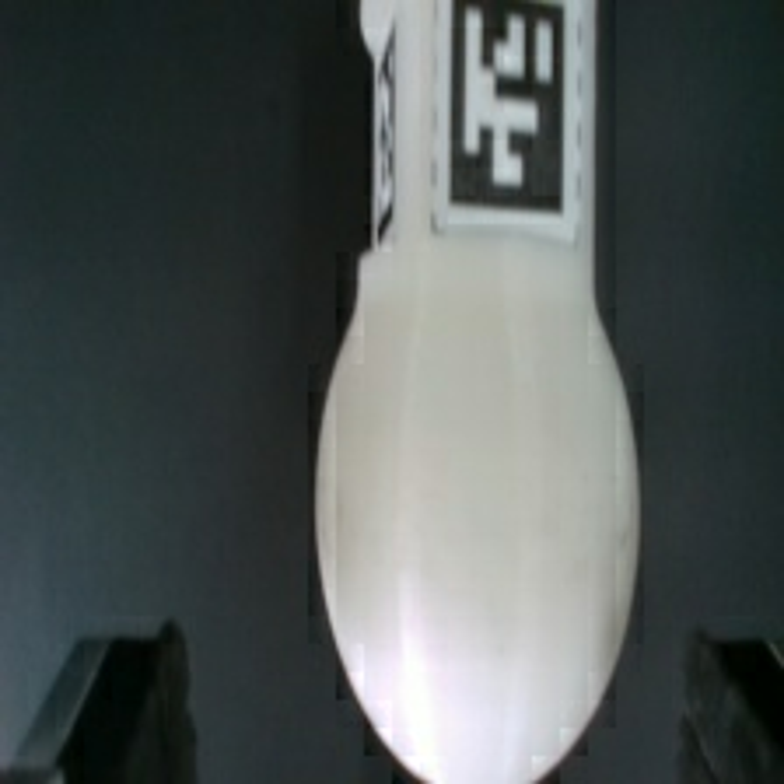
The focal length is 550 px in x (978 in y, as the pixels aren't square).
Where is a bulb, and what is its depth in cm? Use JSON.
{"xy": [477, 530], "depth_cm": 8.3}
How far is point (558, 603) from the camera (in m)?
0.085
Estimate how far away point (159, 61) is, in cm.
13.1
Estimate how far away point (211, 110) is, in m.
0.132
